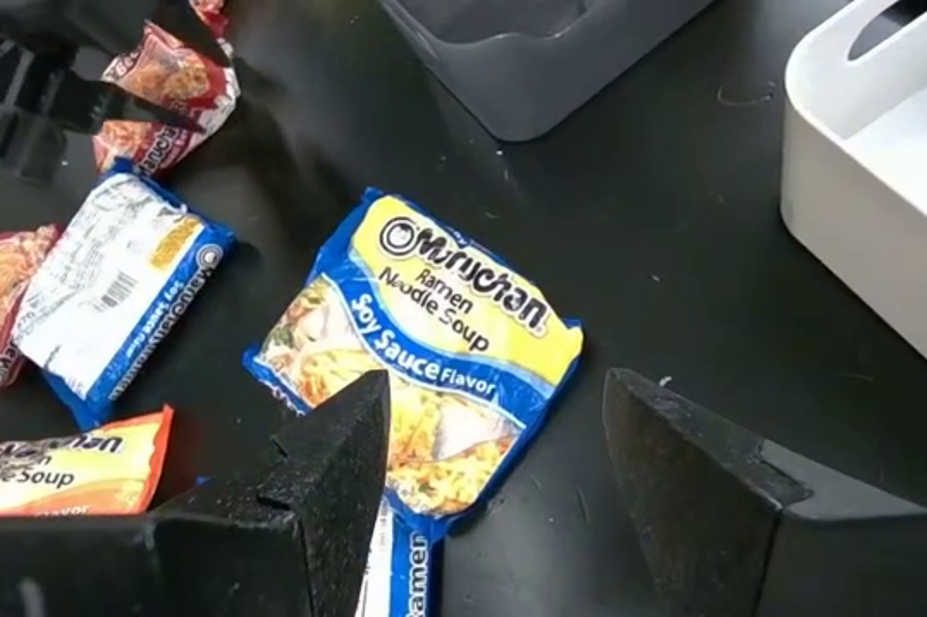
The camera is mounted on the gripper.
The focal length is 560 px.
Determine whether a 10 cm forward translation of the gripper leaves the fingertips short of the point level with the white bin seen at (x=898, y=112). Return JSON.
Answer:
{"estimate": true}
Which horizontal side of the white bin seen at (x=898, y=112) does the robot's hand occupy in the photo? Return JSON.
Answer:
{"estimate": "left"}
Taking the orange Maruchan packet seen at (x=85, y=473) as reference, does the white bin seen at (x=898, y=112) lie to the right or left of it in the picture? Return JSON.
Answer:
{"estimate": "right"}
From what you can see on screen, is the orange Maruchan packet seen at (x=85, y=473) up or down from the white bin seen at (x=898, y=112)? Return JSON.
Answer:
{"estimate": "down"}
